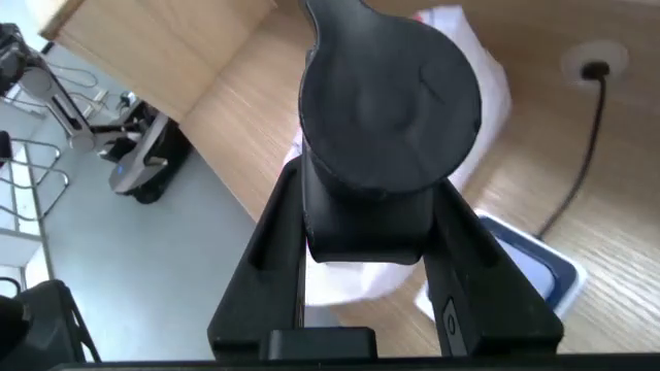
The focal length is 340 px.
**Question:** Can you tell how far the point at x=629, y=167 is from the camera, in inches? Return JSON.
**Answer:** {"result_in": 12.0}

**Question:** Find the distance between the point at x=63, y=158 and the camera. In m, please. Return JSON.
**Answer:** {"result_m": 2.764}

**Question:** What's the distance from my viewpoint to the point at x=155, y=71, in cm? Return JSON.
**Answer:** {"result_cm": 63.9}

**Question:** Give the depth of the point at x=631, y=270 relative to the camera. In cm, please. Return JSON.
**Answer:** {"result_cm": 27.5}

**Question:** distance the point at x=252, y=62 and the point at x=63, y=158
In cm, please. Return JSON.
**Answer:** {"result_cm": 290.7}

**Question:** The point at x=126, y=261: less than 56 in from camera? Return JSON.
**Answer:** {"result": false}

